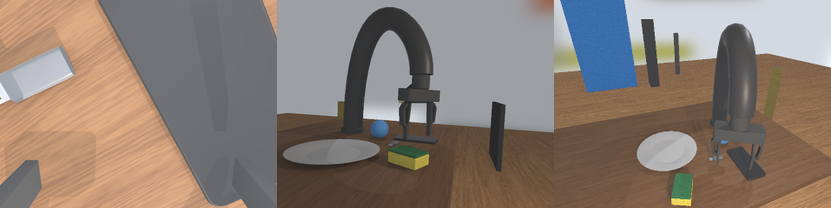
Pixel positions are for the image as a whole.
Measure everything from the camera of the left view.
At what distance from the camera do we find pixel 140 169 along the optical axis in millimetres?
151

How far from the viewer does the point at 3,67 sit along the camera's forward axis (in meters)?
0.135

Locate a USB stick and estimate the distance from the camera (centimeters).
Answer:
(35,75), 12.8 centimeters

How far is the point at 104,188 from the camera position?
155mm

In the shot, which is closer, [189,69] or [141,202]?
[189,69]

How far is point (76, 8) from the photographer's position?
126 millimetres

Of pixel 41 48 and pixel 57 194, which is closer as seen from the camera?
pixel 41 48

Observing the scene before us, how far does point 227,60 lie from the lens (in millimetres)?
125

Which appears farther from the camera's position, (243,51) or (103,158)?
(103,158)

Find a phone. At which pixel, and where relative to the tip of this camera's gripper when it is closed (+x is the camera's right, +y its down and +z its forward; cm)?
(207,81), offset (3.9, -5.0, 0.3)

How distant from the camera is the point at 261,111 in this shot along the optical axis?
0.433 ft

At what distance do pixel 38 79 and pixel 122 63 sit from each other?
48 millimetres

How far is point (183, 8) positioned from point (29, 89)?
0.095 m

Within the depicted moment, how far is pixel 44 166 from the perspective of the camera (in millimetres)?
151

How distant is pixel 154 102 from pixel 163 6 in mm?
51

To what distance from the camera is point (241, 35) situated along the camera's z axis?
0.121m

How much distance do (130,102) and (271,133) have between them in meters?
0.086

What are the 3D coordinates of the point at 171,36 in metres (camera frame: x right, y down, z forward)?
(0.018, -0.036, 0.122)

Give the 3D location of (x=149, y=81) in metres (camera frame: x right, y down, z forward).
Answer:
(0.006, -0.013, 0.128)
